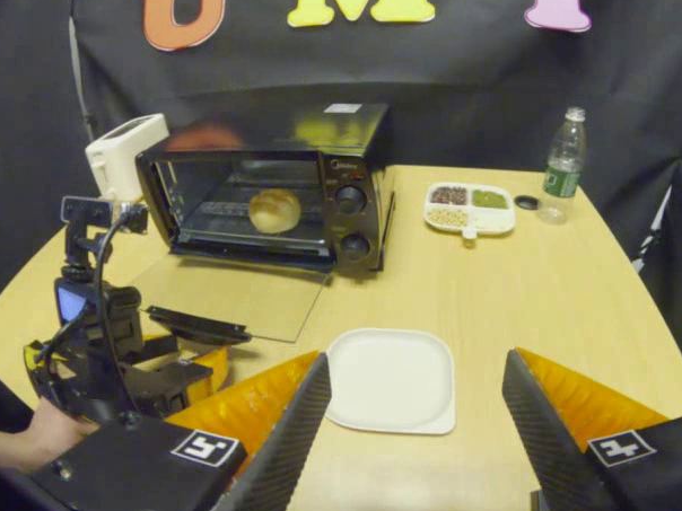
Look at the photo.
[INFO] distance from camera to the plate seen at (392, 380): 0.351m
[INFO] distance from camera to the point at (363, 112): 0.500m
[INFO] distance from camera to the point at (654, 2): 0.393m
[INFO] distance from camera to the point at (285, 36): 0.695m
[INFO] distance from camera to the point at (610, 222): 0.813m
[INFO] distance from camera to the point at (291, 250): 0.485m
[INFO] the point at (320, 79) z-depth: 0.747m
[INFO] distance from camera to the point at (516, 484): 0.231m
